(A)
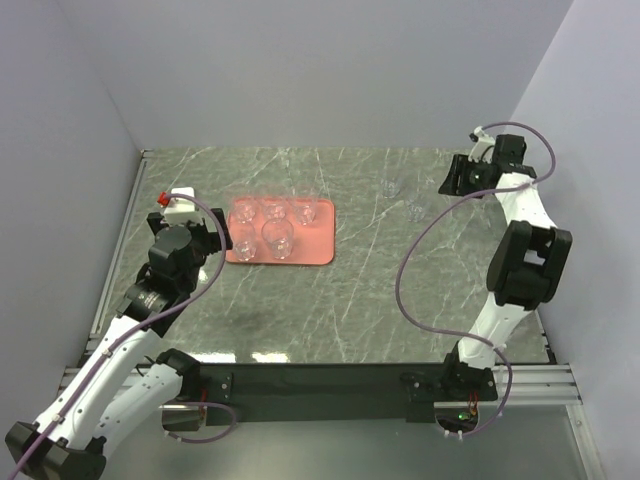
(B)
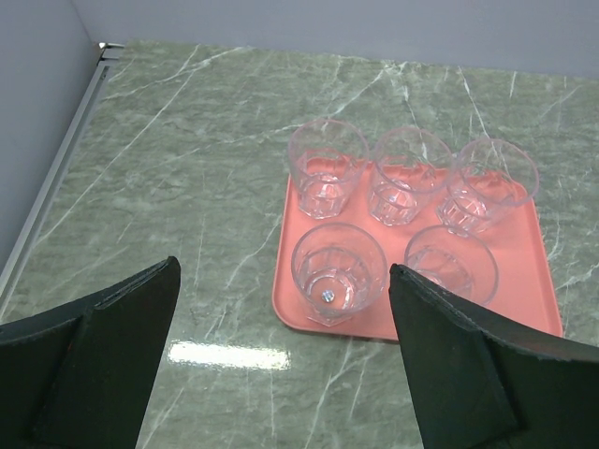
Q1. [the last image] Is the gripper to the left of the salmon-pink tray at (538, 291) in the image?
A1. Yes

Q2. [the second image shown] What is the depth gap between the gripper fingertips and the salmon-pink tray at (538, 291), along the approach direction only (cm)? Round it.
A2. 13 cm from the fingertips.

